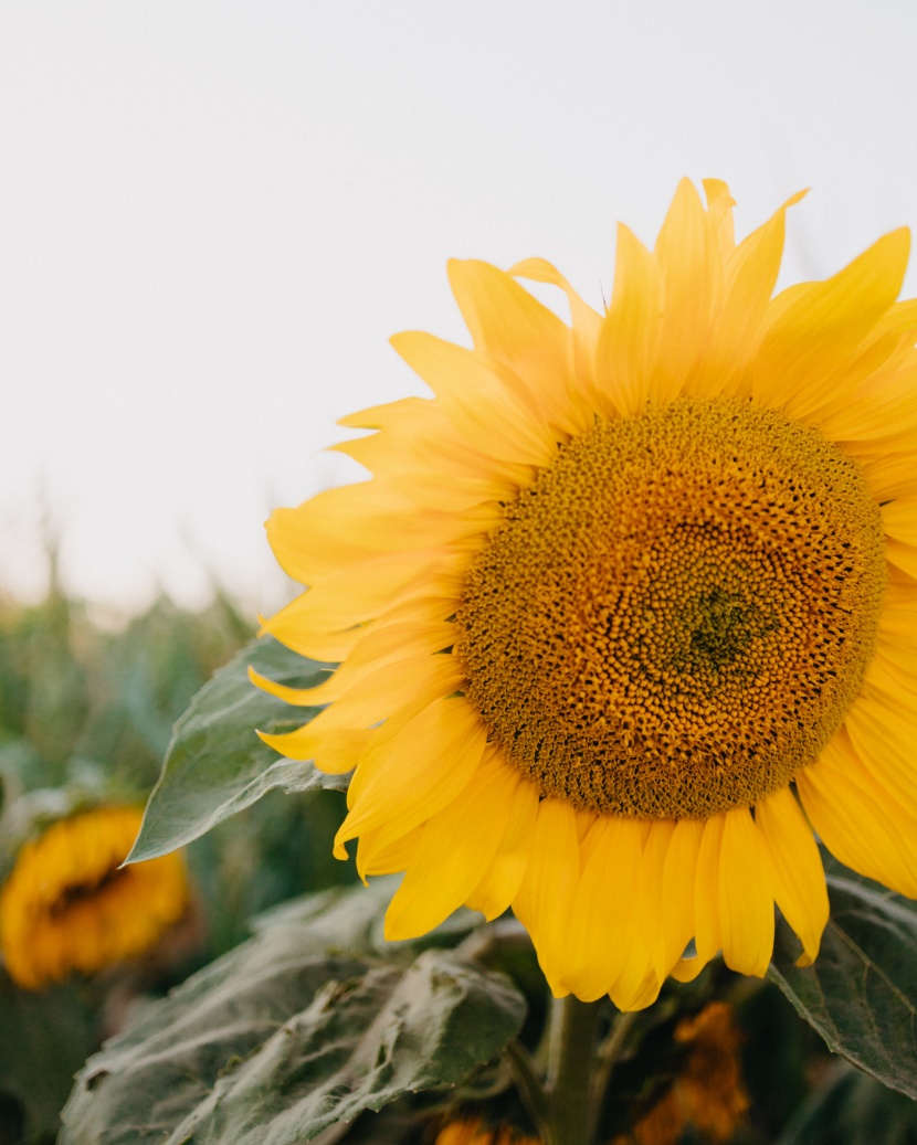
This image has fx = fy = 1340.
How far does the camera sit from the yellow petal near (682, 290)?
A. 380 mm
B. 206 mm
C. 60 mm
D. 112 mm
Answer: A.
What's the distance from my viewpoint to the sunflower leaf near (231, 751)?
A. 973 mm
B. 445 mm
C. 204 mm
D. 93 mm
Answer: B.
Depth to the brown disc florets near (675, 612), please.
A. 403 mm
B. 281 mm
Answer: A.
Estimate how far from the lens the spot at pixel (510, 787) is.
A. 263 mm
B. 421 mm
Answer: B.
Estimate the true distance between the yellow petal near (682, 290) and the brown disc florets near (675, 612).
A. 95 mm
B. 65 mm
C. 138 mm
Answer: A.
What depth would a depth sensor at the camera report for the spot at pixel (488, 374)?
A. 167 mm
B. 250 mm
C. 376 mm
D. 111 mm
Answer: C.
How far apart, point to point, are the sunflower leaf near (231, 751) and the spot at pixel (788, 854)?
A. 184 mm
B. 109 mm
Answer: A.
How much distance separates the camera from the spot at pixel (871, 589)?
A. 416 mm
B. 220 mm
Answer: A.
